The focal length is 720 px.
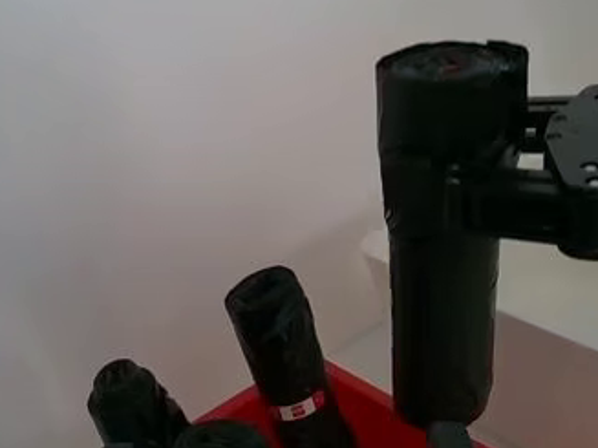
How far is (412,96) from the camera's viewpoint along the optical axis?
23.6cm

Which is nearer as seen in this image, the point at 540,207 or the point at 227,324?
the point at 540,207

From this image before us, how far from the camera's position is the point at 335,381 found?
1.559 ft

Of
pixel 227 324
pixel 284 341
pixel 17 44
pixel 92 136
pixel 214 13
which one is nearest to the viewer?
pixel 284 341

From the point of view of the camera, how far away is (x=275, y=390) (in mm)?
411

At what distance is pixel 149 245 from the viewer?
52.8cm

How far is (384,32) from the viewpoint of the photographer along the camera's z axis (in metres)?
0.607

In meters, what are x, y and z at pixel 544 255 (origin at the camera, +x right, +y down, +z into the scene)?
(0.209, 0.027, 0.632)

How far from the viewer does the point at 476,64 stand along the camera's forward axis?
237 millimetres

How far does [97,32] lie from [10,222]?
0.464 ft

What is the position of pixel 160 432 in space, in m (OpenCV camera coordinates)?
(-0.070, 0.105, 0.358)

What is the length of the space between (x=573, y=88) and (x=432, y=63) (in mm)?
556

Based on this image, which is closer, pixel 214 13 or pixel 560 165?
pixel 560 165

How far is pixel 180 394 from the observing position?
1.854 feet

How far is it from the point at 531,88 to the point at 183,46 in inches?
14.34

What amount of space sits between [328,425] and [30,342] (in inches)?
8.55

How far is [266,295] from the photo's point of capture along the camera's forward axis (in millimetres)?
402

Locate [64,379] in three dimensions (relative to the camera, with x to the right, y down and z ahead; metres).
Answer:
(-0.169, 0.112, 0.510)

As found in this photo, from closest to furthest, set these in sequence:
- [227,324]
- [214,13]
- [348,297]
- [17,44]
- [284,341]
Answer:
[284,341], [17,44], [214,13], [227,324], [348,297]

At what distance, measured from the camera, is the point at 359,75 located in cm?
60.1

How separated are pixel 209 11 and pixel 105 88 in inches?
3.82

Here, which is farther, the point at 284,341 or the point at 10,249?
the point at 10,249

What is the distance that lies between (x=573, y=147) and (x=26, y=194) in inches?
14.15
